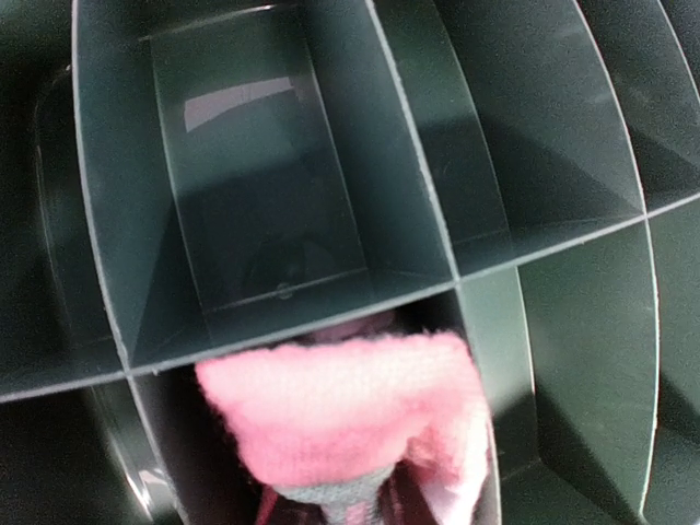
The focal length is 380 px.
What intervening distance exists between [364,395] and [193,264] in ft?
0.281

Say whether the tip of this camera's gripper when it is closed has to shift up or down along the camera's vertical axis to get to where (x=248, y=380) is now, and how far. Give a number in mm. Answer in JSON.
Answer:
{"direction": "up", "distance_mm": 31}

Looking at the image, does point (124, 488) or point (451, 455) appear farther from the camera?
point (124, 488)

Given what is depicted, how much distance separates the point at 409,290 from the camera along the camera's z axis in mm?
73

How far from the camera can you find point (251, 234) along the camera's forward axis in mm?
127

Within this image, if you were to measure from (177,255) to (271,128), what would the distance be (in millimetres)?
56

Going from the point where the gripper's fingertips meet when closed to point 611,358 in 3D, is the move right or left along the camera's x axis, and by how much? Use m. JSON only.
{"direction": "right", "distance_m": 0.090}

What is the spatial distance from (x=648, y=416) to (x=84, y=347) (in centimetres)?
19.7

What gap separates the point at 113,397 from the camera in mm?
119

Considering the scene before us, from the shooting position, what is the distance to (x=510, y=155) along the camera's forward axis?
13.2 centimetres

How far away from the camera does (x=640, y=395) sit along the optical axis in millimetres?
90

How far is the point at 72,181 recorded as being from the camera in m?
0.120

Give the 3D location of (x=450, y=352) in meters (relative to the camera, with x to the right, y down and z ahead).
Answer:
(0.020, 0.016, 0.066)

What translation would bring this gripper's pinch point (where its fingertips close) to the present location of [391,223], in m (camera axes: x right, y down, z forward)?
(0.011, -0.062, 0.008)

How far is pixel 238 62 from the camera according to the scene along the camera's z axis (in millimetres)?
125

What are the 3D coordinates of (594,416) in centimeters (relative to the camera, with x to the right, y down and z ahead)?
(9.7, 5.8, 11.3)

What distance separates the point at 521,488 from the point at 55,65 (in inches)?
8.37

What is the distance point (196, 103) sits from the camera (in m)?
0.123

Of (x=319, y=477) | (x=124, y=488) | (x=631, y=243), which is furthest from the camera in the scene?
(x=124, y=488)

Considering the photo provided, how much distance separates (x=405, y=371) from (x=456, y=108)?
0.387 ft

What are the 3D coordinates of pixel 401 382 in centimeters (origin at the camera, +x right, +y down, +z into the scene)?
(1.1, 2.1, 6.3)

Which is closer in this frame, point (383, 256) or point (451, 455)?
point (451, 455)

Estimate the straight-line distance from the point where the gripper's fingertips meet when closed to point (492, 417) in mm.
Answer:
84

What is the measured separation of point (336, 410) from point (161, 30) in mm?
149

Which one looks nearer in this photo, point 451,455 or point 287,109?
point 451,455

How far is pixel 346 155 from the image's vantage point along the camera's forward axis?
0.401 feet

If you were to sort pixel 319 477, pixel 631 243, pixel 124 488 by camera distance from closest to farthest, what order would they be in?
pixel 319 477
pixel 631 243
pixel 124 488
